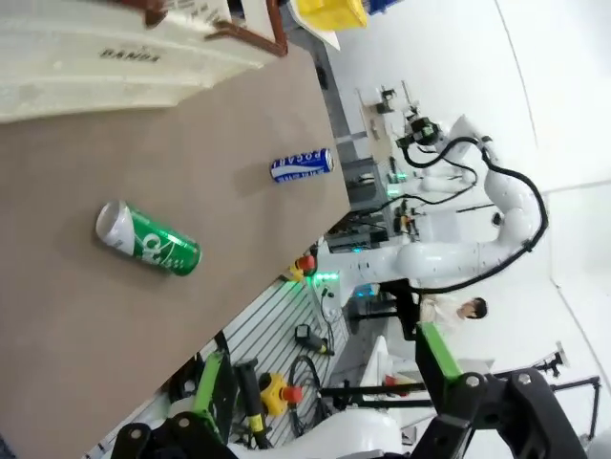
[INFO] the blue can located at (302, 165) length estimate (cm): 14.1
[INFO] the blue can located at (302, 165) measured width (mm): 53
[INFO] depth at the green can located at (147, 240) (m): 0.360
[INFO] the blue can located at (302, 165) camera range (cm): 71.7
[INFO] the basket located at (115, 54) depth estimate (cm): 23.7
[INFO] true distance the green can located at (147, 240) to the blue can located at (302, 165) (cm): 42.3
